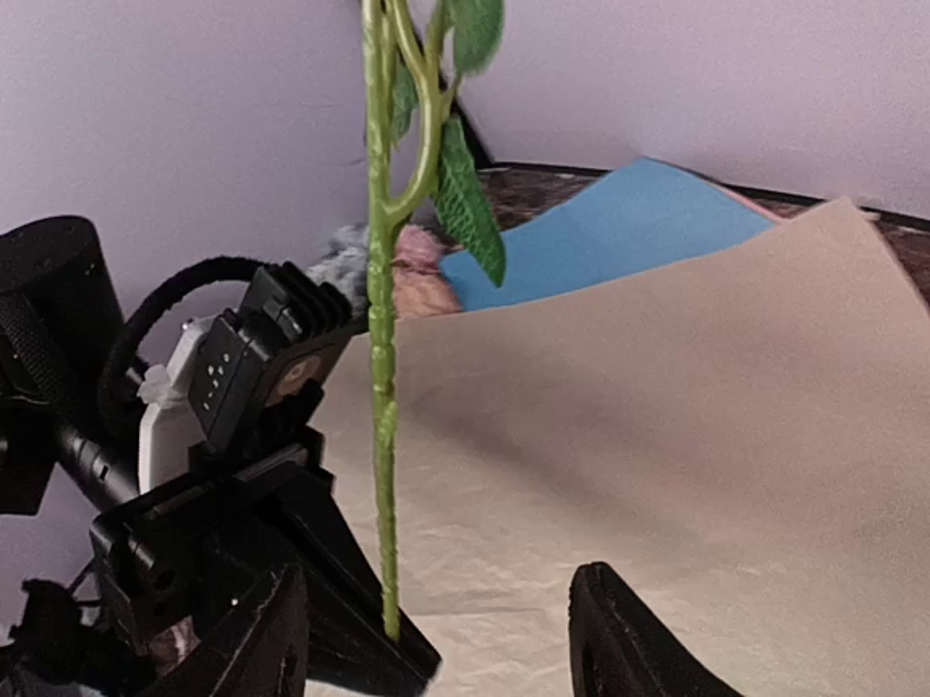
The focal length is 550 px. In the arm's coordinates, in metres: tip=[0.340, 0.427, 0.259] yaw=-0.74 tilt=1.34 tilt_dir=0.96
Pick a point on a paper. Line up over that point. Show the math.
Paper: pixel (733, 426)
Spot straight below the gripper: below the picture
Gap right in the picture ≈ 0.092 m
Gap up in the picture ≈ 0.156 m
Picture right, in the arm's axes = (cos(yaw), sin(yaw)) = (cos(-0.74), sin(-0.74)) = (0.738, -0.674)
Picture up, in the arm's axes = (-sin(yaw), cos(yaw)) = (0.674, 0.738)
Move = gap right * picture right + gap up * picture up = 0.092 * (0.738, -0.674) + 0.156 * (0.674, 0.738) = (0.173, 0.053) m
Goal = tip + move = (0.340, 0.427) + (0.173, 0.053) = (0.513, 0.480) m
Length of the move = sqrt(0.173^2 + 0.053^2) = 0.181 m
Lined up before moving (within 0.02 m)? 0.181 >= 0.02, so no
